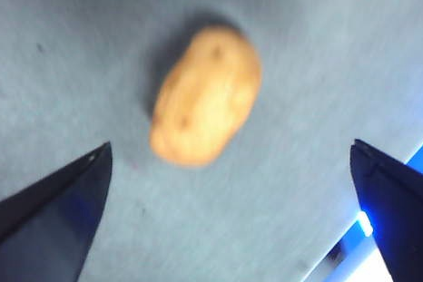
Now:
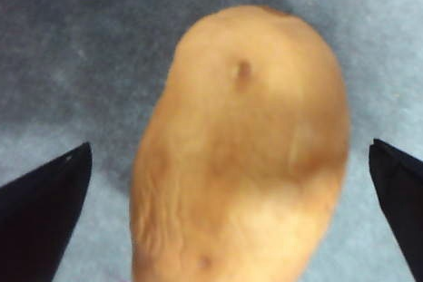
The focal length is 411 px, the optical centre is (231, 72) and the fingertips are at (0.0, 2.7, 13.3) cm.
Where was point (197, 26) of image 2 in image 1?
[203, 33]
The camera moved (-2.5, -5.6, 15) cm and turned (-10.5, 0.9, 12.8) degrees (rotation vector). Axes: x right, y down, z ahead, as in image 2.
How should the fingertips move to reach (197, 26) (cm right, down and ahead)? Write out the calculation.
In image 1: (203, 33)
Lens distortion: small
With the camera's turn undone = (203, 33) rotated by (10.5, -0.9, -12.8) degrees = (179, -36)
Shift in y = -36 − 26 = -62 px
Pixels from centre = -36 − 72 = -108 px
Depth = (focal length × move down − pixels from centre × move ahead) / shift = (411 × (-5.6) − (-108) × 15) / (-62) = (-2301.6 − (-1620)) / (-62) = -681.6 / (-62) = 11.0 cm
Right of the camera = (x − centre x) × depth / focal length = (197 − 231) × 11.0 / 411 = -0.9 cm
Down from the camera = (y − centre y) × depth / focal length = (26 − 72) × 11.0 / 411 = -1.2 cm
Offset = (right, down, depth) − fingertips = (-0.9, -1.2, 11.0) − (0.0, 2.7, 13.3) = (-0.9, -3.9, -2.3) cm
Would closing now pinch that exact spot? no
